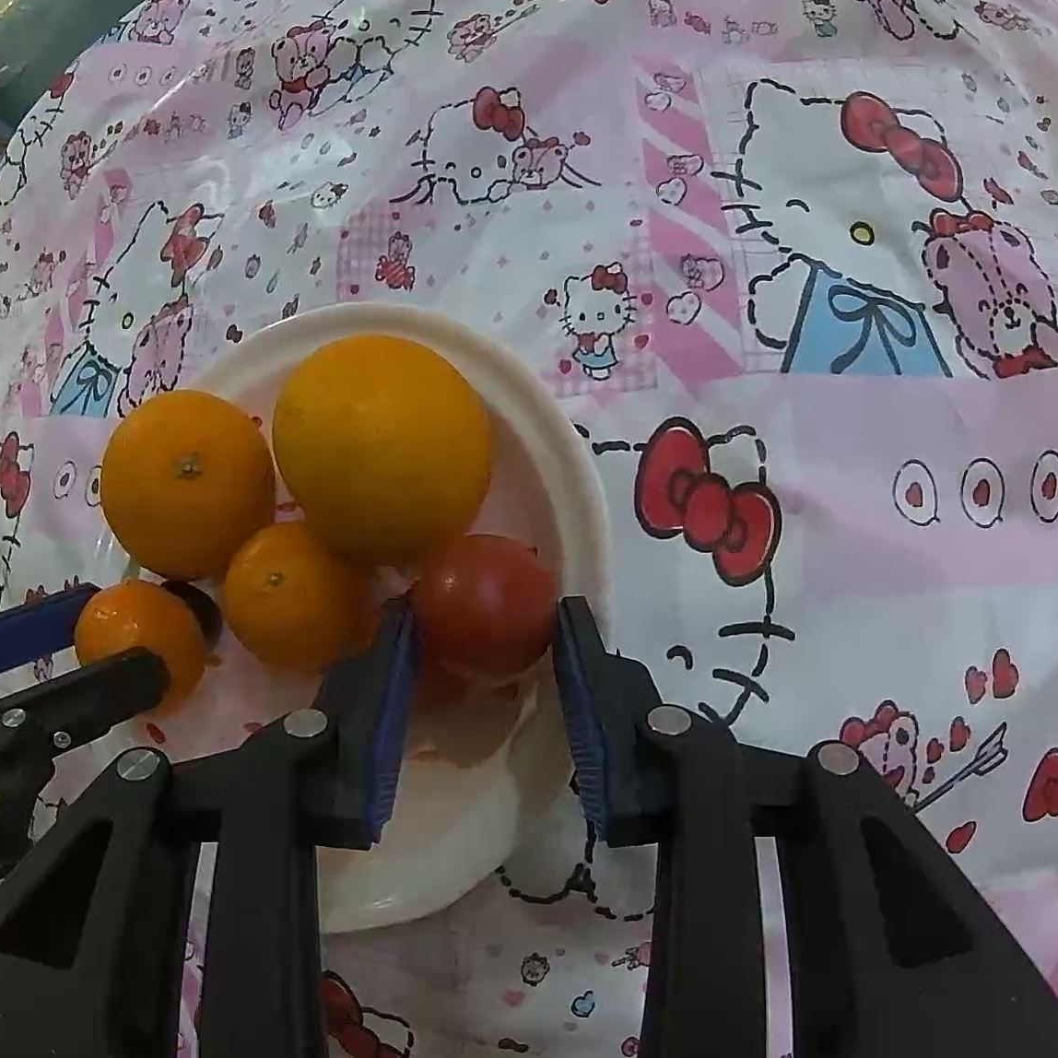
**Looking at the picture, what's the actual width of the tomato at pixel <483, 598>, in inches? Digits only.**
1.1

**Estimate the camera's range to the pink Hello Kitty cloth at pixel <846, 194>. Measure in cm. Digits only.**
14.4

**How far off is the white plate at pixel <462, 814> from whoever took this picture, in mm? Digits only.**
123

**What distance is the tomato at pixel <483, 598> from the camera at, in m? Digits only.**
0.105

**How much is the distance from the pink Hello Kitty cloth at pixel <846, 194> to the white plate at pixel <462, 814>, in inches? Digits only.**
8.6

